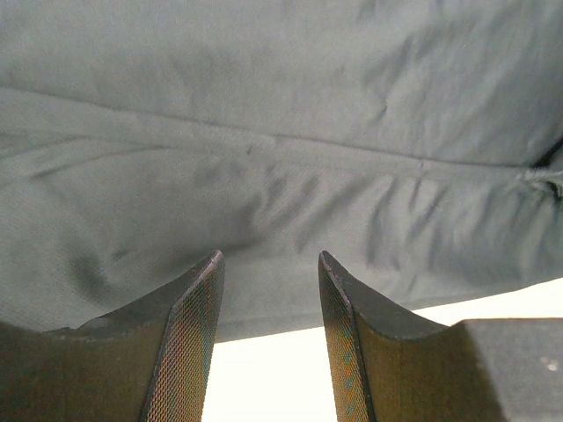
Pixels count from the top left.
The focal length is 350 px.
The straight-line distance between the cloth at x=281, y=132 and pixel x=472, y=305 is 8.8 inches.
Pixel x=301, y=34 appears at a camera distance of 6.5 inches.
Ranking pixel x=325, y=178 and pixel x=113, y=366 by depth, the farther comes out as pixel x=325, y=178.
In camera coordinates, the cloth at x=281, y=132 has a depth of 6.9 inches.
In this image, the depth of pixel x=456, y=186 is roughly 9.3 inches.
